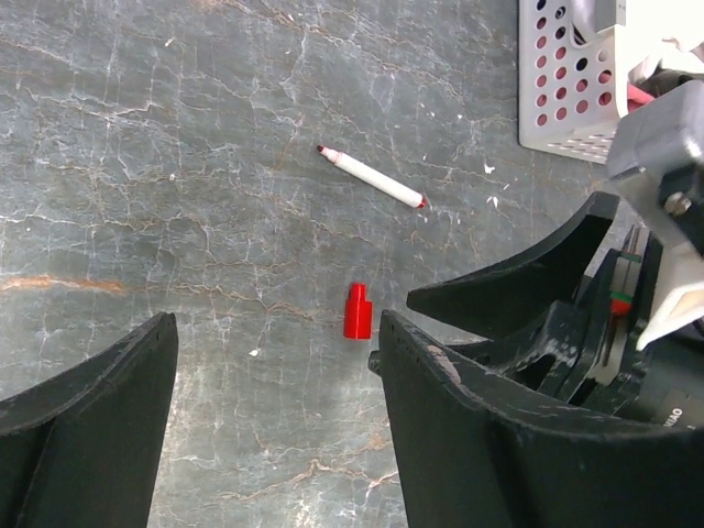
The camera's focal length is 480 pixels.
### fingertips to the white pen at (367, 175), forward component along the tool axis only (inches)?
6 inches

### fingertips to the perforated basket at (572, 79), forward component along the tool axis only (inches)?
9 inches

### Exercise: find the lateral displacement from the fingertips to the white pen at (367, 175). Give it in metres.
0.06 metres to the right

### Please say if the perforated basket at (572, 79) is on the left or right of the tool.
right

